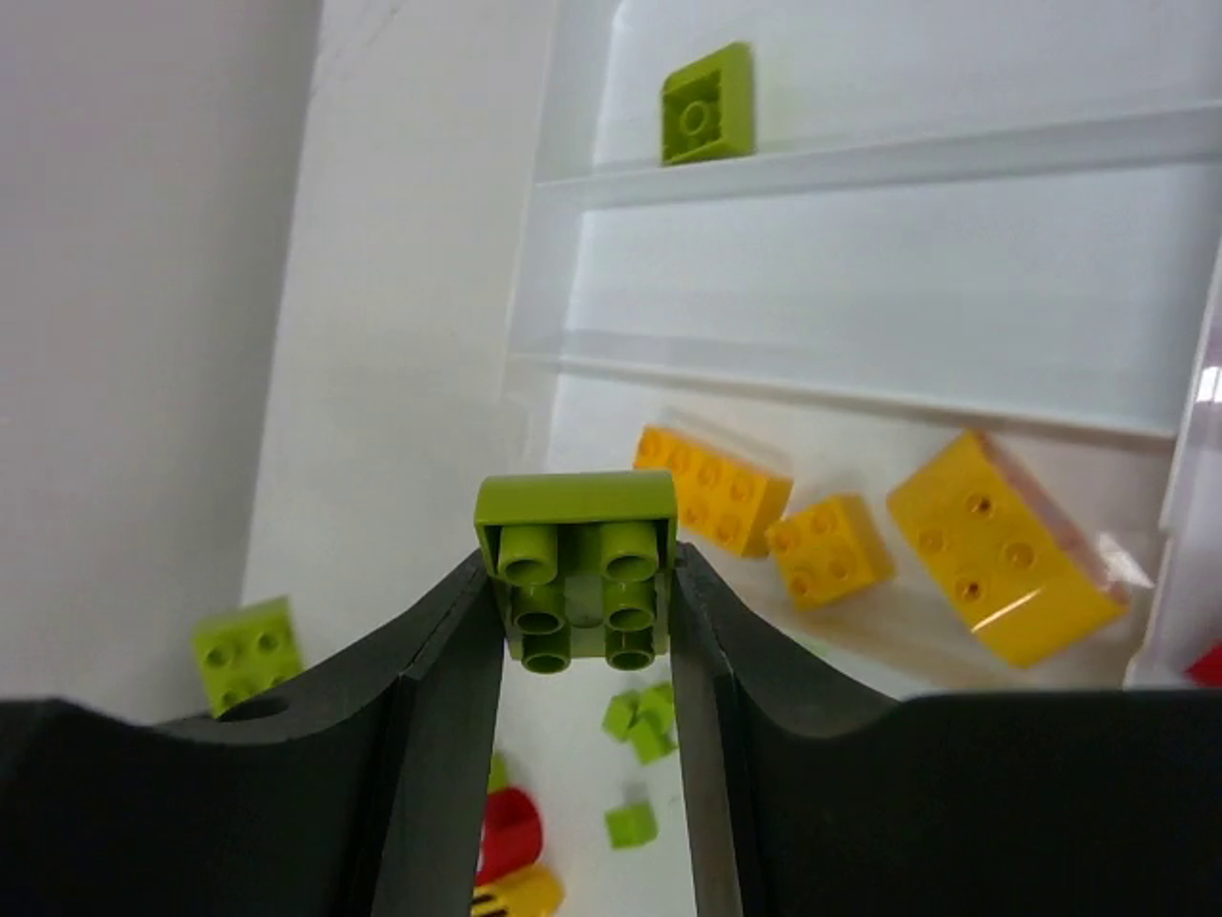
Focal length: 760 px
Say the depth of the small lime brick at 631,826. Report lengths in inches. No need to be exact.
13 in, roughly.
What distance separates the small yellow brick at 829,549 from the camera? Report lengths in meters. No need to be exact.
Roughly 0.25 m.
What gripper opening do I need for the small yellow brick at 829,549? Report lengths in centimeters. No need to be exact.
About 3 cm, judging by the image.
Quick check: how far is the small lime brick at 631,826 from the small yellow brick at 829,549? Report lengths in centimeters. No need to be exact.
Around 16 cm, point to point.
